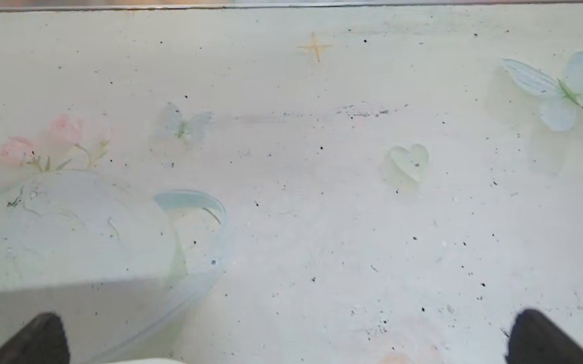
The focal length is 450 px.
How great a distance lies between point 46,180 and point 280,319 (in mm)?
201

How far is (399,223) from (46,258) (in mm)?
258

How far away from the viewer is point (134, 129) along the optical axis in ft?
1.25

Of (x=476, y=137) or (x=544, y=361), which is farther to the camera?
(x=476, y=137)

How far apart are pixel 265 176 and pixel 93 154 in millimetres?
139

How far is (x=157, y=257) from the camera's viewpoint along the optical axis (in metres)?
0.34

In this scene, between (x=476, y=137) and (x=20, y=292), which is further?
(x=476, y=137)

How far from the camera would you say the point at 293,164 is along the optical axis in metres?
0.38

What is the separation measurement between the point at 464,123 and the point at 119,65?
31.9cm

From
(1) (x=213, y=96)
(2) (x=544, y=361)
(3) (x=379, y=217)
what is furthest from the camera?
(1) (x=213, y=96)

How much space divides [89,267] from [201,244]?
0.250 ft

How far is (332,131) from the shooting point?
0.40m

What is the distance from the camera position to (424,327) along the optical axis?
342mm

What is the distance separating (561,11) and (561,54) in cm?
6.7

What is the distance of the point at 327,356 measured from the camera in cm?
33.0

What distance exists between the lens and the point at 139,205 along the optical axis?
356 millimetres

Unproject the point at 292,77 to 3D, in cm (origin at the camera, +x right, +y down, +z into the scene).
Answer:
(0.0, -9.3, 41.6)

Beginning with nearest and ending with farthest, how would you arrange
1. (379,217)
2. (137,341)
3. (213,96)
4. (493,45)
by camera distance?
(137,341) < (379,217) < (213,96) < (493,45)

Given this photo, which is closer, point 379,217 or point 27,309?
point 27,309

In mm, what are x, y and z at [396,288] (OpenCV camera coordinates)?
(76, 68, 351)

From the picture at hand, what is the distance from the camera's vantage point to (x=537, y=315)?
0.10m

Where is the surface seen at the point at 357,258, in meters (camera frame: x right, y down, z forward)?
(0.049, 0.049, 0.357)

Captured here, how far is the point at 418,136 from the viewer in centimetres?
40.5
